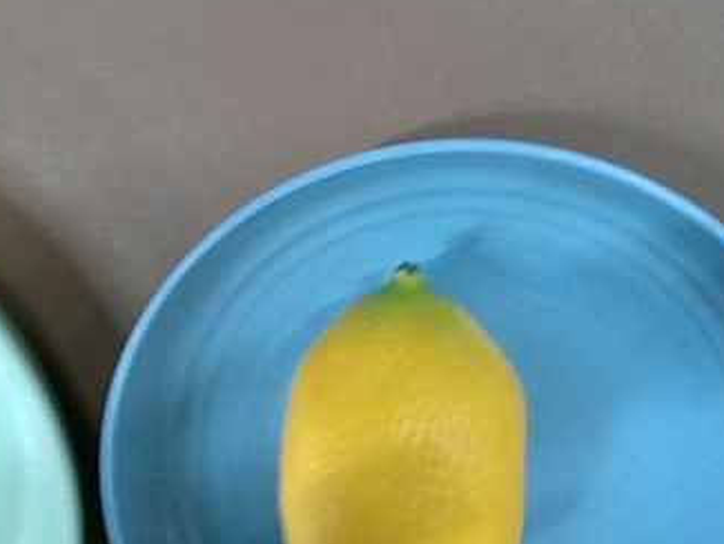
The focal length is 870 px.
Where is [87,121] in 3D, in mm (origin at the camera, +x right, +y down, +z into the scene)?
(-73, -39, 238)

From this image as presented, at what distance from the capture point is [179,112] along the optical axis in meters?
0.234

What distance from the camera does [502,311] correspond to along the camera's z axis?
0.735ft

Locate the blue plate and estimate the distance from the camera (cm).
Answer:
(689, 411), 22.0 cm

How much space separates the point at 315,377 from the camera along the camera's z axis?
0.657 ft

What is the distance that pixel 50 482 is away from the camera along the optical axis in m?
0.245

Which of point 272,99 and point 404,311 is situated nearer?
point 404,311

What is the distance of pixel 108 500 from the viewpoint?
23.5 centimetres

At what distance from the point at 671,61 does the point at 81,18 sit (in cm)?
14.9

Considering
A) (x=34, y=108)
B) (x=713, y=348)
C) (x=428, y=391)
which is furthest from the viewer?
(x=34, y=108)

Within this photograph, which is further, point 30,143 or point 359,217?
point 30,143

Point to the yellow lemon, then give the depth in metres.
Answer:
[404, 455], 0.187 metres

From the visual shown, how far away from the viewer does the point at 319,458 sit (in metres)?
0.192

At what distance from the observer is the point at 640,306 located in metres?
0.215

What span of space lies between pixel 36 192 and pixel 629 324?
16.4cm

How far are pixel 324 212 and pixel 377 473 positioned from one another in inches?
2.63

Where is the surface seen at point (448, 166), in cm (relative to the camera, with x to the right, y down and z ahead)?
(2.1, -2.5, 20.7)

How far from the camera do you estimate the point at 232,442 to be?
0.791ft

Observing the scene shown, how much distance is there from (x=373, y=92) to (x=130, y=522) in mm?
135
